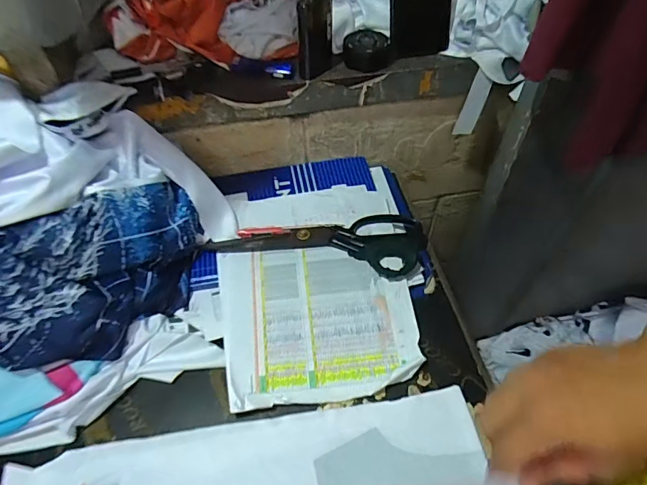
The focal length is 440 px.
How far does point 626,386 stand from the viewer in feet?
0.914

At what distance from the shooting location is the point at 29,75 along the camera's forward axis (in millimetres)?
472

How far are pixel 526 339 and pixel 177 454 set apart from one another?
898mm

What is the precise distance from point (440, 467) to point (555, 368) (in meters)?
0.197

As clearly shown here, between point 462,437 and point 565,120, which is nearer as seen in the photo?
point 462,437

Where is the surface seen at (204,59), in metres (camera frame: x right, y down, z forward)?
(-0.148, -0.228, 0.553)

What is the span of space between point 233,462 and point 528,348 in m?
0.858

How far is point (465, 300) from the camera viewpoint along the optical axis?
3.567 ft

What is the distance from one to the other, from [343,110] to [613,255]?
0.771 m

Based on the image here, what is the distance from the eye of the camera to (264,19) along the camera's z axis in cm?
54.9

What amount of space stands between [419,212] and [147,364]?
518 millimetres

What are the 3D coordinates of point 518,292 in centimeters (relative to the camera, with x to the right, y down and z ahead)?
(47.5, 12.2, 108.1)

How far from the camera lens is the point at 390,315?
52.7cm

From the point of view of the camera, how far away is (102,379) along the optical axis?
1.528 feet

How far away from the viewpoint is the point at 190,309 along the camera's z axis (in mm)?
535

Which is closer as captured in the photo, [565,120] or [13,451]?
[13,451]

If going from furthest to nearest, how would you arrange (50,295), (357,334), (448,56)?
1. (448,56)
2. (357,334)
3. (50,295)

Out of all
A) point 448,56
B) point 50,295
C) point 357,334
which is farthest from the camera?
point 448,56

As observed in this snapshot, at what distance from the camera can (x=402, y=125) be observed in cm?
64.3

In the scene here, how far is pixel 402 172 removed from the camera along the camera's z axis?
0.719 metres

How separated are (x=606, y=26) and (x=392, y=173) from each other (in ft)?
1.048

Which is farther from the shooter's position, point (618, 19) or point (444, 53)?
point (444, 53)

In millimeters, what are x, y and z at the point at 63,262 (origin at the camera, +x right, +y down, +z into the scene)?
(-264, 21, 449)
